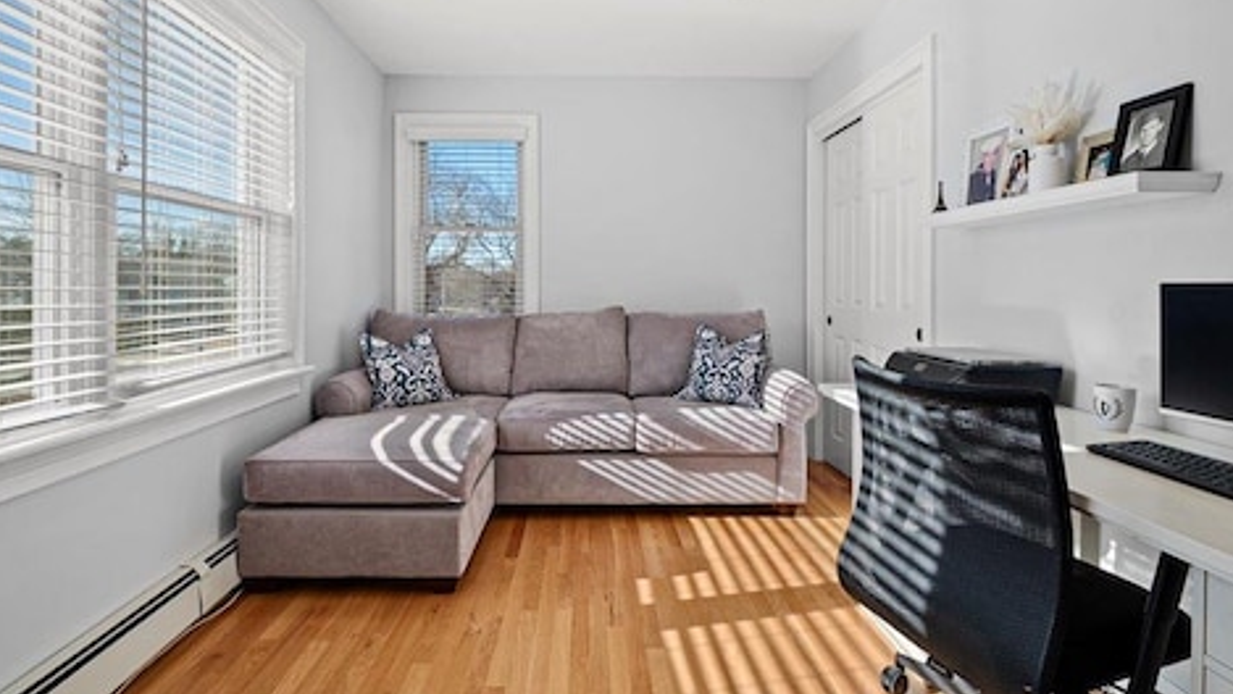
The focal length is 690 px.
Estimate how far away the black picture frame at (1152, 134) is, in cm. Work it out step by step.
Edge pixels: (1171, 86), (1171, 171)
True size ~ 21.5 cm
Size in pixels = 171 - 86 = 85 px
Distance from the camera = focal length * true size / size in pixels = 690 * 21.5 / 85 = 174.5 cm
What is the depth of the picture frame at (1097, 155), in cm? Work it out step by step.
Edge pixels: (1096, 130), (1092, 180)
True size ~ 14.0 cm
Size in pixels = sqrt((1096 - 1092)**2 + (180 - 130)**2) = 50 px
Distance from the camera = focal length * true size / size in pixels = 690 * 14.0 / 50 = 193.2 cm
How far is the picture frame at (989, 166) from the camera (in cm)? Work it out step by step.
Edge pixels: (989, 130), (983, 202)
True size ~ 26.4 cm
Size in pixels = sqrt((989 - 983)**2 + (202 - 130)**2) = 72 px
Distance from the camera = focal length * true size / size in pixels = 690 * 26.4 / 72 = 253.0 cm
